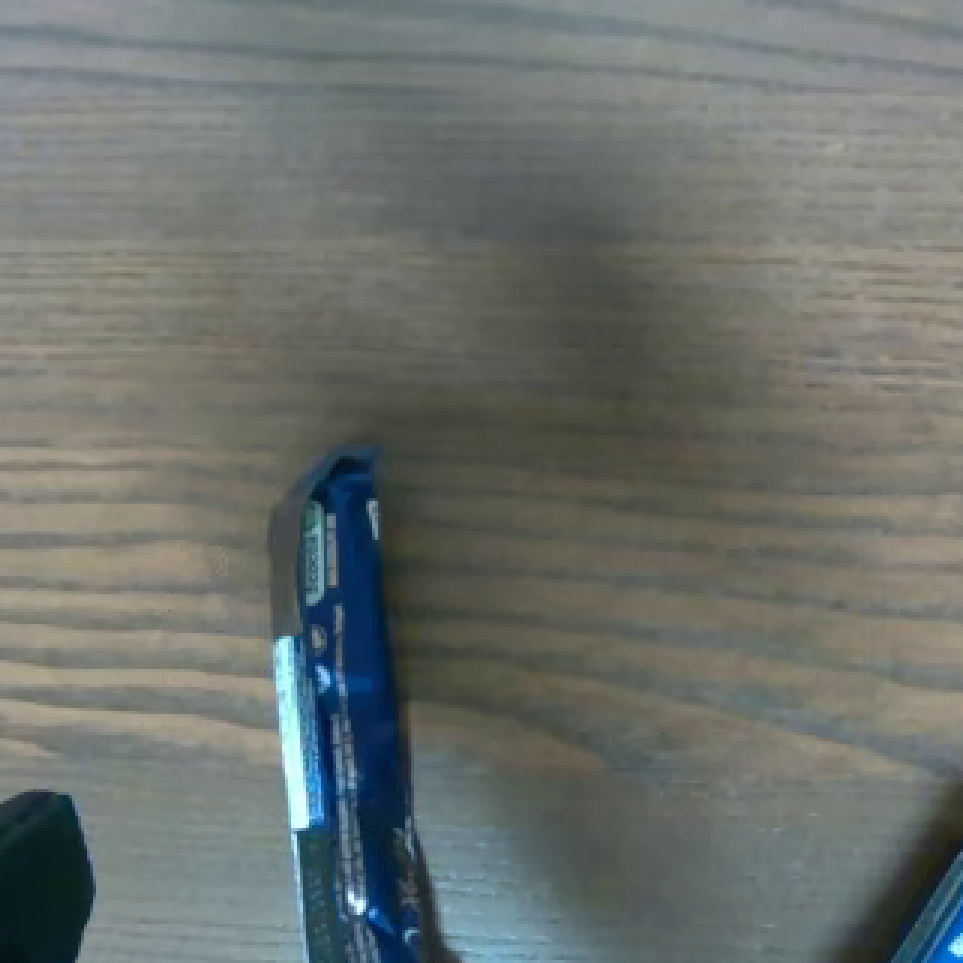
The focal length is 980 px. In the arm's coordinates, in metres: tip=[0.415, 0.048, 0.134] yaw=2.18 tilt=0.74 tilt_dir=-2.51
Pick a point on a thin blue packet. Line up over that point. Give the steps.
Thin blue packet: pixel (340, 715)
Where the gripper would land: (529, 816)
Error right in the image ~ -0.041 m
Error up in the image ~ 0.021 m
Image right, in the arm's axes = (cos(yaw), sin(yaw)) = (cos(2.18), sin(2.18)) = (-0.572, 0.820)
Image up, in the arm's axes = (-sin(yaw), cos(yaw)) = (-0.820, -0.572)
Move = error right * image right + error up * image up = -0.041 * (-0.572, 0.820) + 0.021 * (-0.820, -0.572) = (0.006, -0.046) m
Goal = tip + move = (0.415, 0.048) + (0.006, -0.046) = (0.421, 0.002) m
Distance to move = sqrt(0.006**2 + (-0.046)**2) = 0.046 m
Already lined up (within 0.02 m)? 0.046 >= 0.02, so no
